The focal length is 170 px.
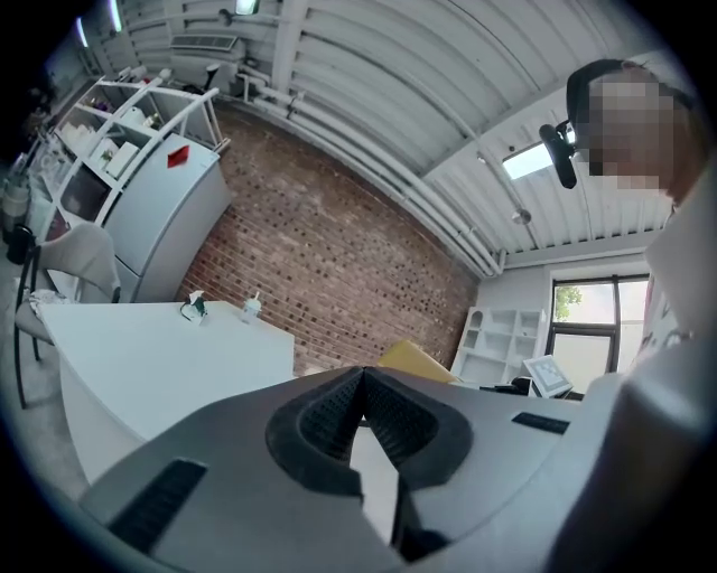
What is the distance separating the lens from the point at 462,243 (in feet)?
6.907

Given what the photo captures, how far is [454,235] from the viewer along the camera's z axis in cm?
205.3

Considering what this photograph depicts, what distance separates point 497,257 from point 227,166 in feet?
12.737

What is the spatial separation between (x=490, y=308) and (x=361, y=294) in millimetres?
1883

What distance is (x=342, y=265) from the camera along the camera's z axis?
1683 mm

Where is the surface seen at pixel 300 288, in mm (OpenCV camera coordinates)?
(-553, 40, 1502)

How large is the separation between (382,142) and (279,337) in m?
2.274

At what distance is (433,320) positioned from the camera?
85.71 inches

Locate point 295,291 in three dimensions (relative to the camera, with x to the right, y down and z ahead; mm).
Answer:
(-598, 70, 1478)

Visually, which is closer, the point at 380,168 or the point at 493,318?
the point at 380,168

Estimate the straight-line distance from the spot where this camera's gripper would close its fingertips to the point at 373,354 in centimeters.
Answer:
181.9

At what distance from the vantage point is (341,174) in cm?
173.1

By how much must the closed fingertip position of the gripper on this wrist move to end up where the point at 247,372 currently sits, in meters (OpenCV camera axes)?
(-0.383, 0.238, 0.350)

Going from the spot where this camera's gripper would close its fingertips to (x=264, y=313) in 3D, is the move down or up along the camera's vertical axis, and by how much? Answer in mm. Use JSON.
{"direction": "down", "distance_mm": 210}

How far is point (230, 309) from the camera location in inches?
38.88

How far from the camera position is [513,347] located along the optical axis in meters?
1.571

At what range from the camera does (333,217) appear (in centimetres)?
166.9

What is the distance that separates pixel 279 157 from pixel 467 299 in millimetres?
3277

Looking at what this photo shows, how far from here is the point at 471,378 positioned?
1924 millimetres

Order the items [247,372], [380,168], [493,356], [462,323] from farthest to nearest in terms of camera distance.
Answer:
[462,323]
[493,356]
[380,168]
[247,372]

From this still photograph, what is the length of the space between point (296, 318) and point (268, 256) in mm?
610

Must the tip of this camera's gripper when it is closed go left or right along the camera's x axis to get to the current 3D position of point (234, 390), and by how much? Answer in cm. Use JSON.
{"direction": "left", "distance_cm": 34.2}

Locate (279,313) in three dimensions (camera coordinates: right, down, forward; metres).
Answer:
(-0.724, 0.268, 1.408)

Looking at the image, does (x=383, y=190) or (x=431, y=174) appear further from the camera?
(x=383, y=190)

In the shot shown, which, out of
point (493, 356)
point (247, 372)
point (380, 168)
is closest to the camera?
point (247, 372)

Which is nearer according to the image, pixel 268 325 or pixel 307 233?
pixel 268 325

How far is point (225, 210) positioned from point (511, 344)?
336.8cm
